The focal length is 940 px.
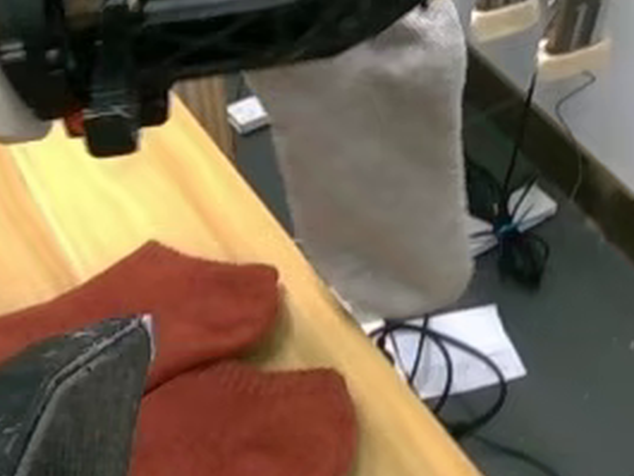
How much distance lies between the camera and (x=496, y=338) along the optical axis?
121.4 centimetres

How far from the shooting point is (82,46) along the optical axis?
0.777 feet

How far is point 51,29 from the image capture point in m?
0.233

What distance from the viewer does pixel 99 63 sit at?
9.42 inches

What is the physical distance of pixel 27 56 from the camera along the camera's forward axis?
236 millimetres

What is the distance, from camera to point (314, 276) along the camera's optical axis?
49.2 centimetres

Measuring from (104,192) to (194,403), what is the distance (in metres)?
0.168

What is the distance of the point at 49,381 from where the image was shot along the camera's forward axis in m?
0.082

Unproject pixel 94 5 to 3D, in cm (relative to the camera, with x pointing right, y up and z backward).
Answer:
(-5.4, 5.7, -23.0)

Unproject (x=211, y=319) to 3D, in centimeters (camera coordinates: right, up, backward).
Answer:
(-5.2, -4.0, -46.7)

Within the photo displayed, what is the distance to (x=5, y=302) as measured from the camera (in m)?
0.485

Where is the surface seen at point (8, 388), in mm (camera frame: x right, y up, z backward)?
(-26, -13, -82)

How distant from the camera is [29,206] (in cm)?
53.8
